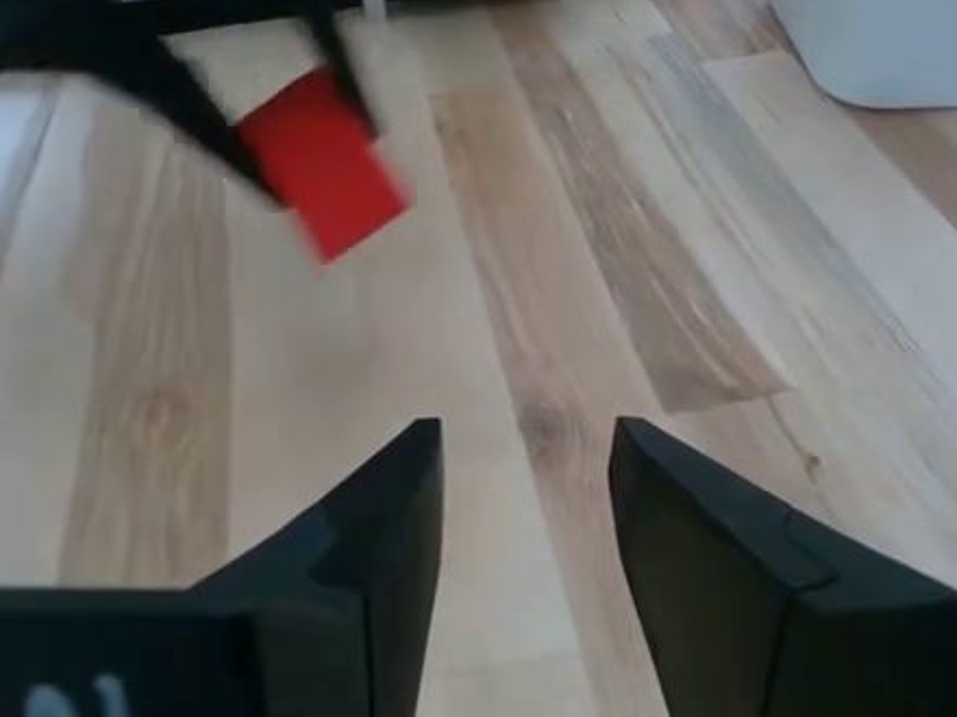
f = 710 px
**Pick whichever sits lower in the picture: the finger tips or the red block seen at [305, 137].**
the finger tips

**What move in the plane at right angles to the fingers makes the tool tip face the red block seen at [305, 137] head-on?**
5.3 centimeters to the left, 3.7 centimeters up

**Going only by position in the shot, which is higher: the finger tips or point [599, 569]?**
the finger tips

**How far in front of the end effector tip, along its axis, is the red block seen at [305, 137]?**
10.5 centimeters

